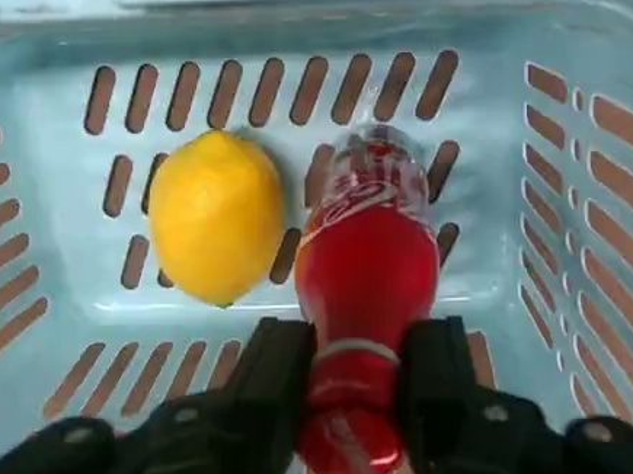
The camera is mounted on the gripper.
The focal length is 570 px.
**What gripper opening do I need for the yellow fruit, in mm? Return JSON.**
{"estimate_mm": 62}

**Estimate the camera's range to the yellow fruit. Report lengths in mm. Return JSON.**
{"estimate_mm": 253}

